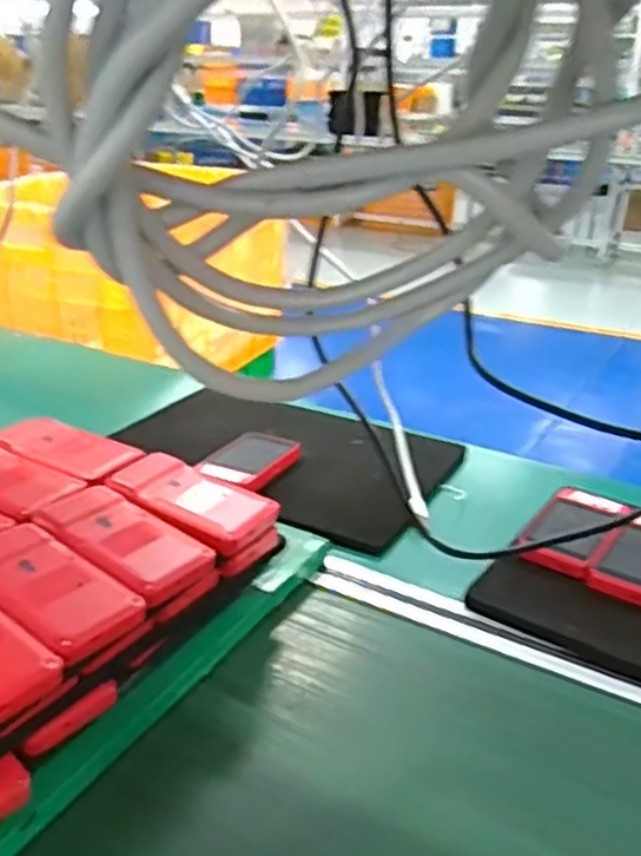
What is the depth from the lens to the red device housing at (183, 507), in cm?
58.7
